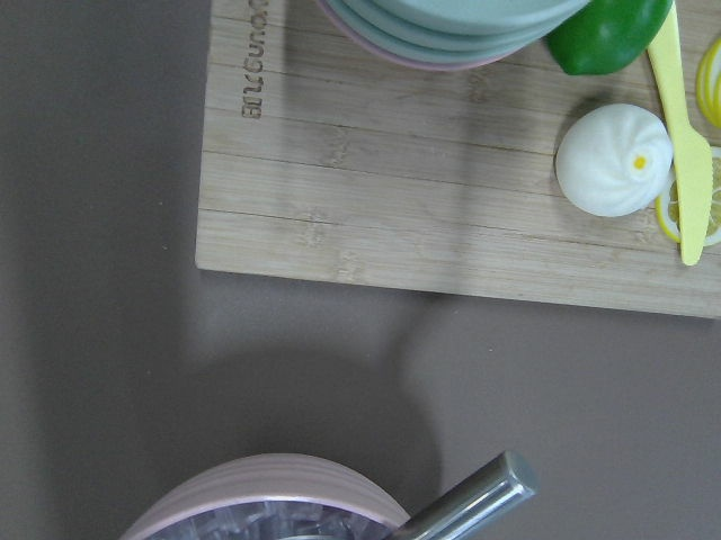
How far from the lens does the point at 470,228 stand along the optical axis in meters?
0.299

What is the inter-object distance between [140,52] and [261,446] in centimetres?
24.1

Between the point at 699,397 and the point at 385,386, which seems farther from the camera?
the point at 699,397

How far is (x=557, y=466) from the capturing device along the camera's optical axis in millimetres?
355

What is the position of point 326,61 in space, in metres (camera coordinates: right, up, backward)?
(-0.019, 0.108, -0.272)

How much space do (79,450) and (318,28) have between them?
0.286m

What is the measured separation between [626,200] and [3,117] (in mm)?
334

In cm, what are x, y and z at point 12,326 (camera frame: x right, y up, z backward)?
(-20.2, -3.4, -30.1)

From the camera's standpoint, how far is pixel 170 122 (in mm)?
286

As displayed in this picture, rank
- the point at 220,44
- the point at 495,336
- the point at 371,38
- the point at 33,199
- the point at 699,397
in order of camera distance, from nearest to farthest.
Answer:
the point at 371,38, the point at 220,44, the point at 33,199, the point at 495,336, the point at 699,397

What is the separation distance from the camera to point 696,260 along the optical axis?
31.4 cm

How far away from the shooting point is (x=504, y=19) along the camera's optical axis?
16.9cm

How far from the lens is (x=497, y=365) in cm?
33.4

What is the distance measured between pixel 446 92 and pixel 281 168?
0.098 m

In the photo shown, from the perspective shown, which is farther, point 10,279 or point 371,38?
point 10,279

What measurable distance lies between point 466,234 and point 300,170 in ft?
0.332

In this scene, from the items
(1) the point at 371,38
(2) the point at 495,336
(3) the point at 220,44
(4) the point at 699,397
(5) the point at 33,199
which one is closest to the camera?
(1) the point at 371,38

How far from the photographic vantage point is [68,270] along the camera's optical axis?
11.69 inches

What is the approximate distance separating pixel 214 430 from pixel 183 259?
110 millimetres

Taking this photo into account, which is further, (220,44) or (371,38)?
(220,44)

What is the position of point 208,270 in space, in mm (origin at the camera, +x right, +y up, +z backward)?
(-89, -1, -304)

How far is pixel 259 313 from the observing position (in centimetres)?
31.3

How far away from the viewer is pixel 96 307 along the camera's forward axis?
0.303 m
